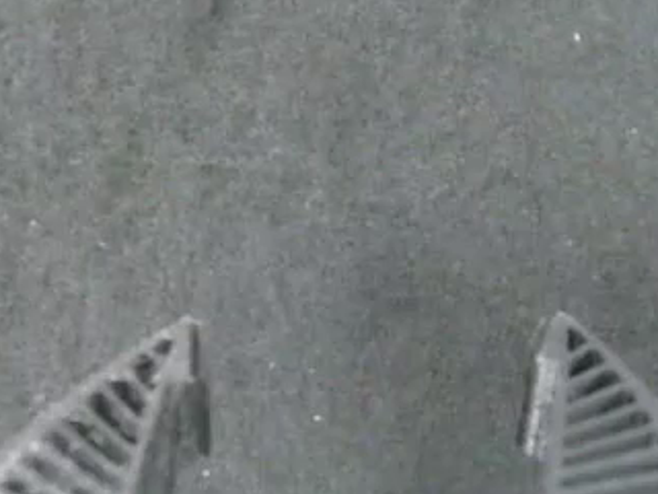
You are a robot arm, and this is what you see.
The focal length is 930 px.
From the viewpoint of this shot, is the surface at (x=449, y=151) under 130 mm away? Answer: nope
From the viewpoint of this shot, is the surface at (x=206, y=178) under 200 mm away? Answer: yep
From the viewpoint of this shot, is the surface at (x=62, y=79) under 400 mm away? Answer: yep
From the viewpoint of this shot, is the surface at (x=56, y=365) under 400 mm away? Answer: yep
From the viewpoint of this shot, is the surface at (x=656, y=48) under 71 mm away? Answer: nope
